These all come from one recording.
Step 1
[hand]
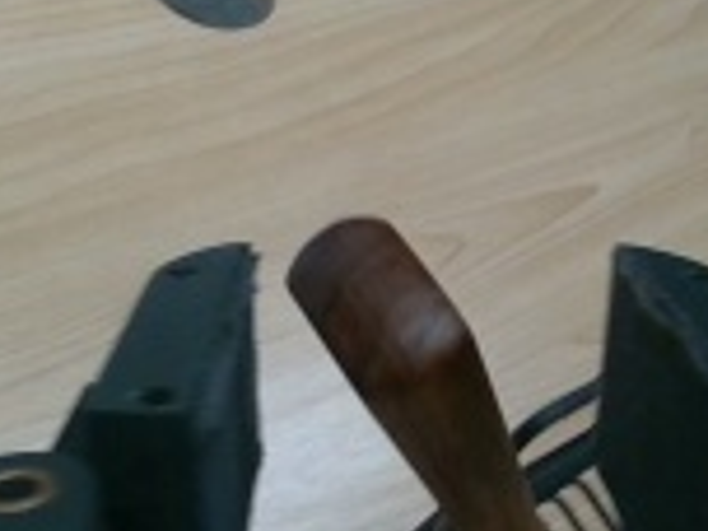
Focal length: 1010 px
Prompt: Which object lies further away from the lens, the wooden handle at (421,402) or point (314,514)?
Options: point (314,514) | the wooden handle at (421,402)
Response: point (314,514)

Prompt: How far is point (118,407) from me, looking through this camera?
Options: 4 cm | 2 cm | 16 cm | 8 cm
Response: 8 cm

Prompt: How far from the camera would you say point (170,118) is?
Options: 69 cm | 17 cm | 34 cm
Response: 34 cm

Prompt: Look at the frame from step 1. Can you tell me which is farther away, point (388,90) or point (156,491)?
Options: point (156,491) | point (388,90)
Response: point (388,90)

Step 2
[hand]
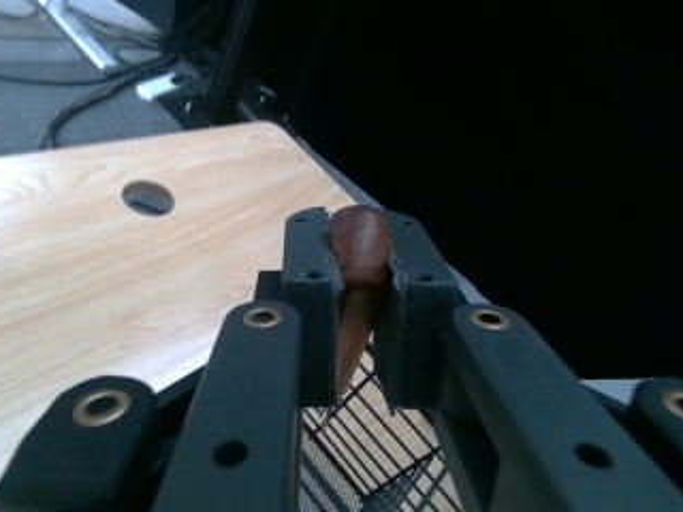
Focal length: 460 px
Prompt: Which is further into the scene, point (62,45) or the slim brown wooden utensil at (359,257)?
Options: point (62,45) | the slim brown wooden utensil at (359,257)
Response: point (62,45)

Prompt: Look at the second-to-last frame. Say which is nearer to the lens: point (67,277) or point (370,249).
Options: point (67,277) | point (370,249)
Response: point (370,249)

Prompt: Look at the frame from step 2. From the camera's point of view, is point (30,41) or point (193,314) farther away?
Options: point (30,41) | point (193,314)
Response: point (30,41)

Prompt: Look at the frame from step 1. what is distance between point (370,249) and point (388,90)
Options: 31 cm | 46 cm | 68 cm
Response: 31 cm

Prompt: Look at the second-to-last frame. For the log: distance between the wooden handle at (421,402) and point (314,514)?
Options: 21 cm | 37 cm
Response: 21 cm

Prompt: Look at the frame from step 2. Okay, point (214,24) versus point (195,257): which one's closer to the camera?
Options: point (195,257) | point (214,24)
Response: point (195,257)

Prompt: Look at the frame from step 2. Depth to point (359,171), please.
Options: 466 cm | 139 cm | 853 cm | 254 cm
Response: 139 cm

